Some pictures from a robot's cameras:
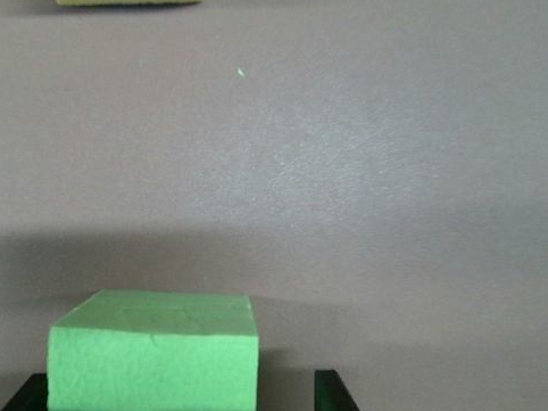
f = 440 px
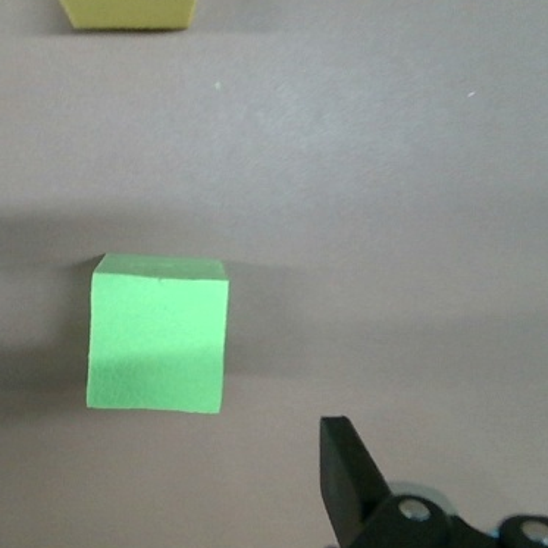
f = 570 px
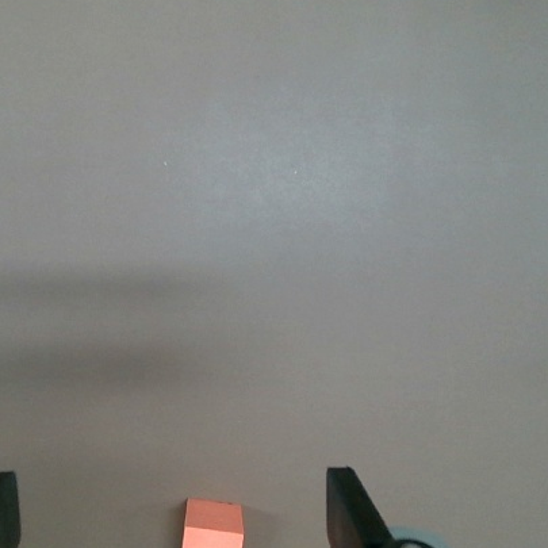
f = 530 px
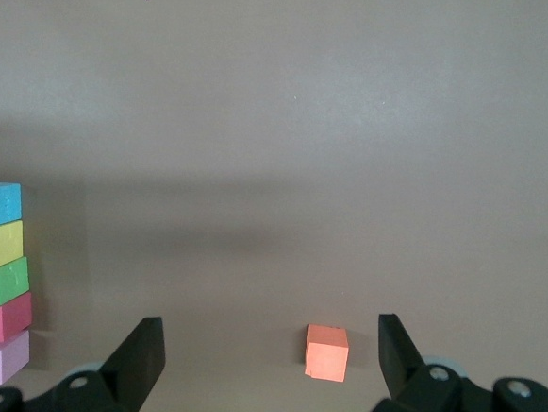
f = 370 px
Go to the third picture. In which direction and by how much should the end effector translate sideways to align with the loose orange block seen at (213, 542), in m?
right: 0.019 meters
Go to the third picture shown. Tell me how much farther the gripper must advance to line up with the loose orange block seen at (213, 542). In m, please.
about 0.354 meters
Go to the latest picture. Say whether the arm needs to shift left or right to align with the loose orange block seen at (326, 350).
right
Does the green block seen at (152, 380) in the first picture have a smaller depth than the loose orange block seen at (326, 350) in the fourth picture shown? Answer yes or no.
yes
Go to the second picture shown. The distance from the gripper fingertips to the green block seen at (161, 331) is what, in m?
about 0.091 meters
